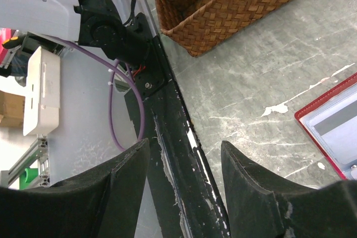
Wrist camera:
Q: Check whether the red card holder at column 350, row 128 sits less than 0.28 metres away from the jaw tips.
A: Yep
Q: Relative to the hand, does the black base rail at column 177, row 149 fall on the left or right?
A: I'd say left.
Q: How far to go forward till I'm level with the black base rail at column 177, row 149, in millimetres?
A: Around 110 millimetres to go.
